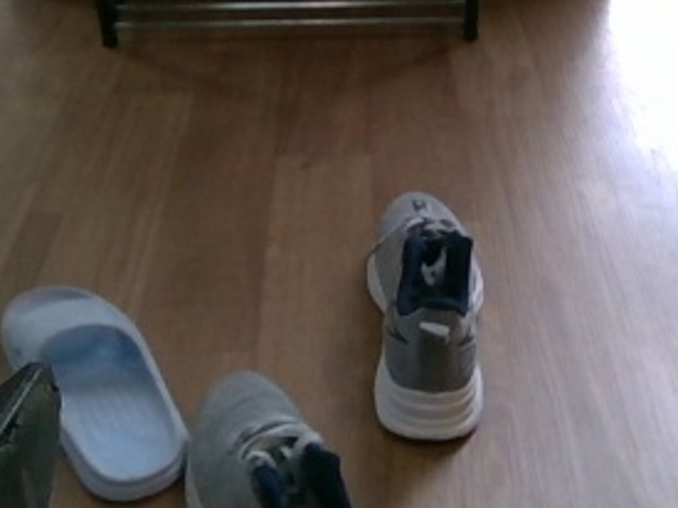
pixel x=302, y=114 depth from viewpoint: 45.3 in
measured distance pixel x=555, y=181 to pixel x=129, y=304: 18.0 in
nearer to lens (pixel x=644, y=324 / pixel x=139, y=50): pixel x=644, y=324
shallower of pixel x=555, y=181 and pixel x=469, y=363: pixel x=469, y=363
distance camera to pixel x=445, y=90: 47.2 in
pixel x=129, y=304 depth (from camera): 35.0 in
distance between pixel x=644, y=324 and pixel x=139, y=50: 30.2 in
